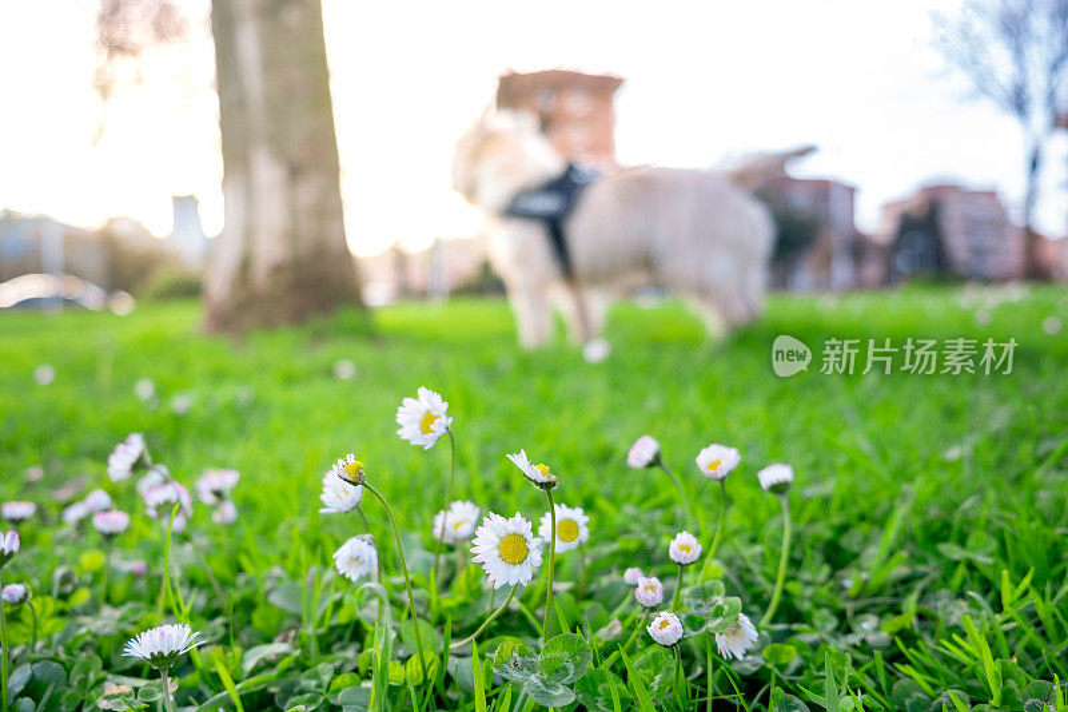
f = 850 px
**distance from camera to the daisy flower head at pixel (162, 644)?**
26.2 cm

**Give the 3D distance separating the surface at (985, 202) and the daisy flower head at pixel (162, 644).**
37.1 cm

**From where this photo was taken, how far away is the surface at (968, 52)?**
33.5 cm

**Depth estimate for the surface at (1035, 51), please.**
34.3 cm

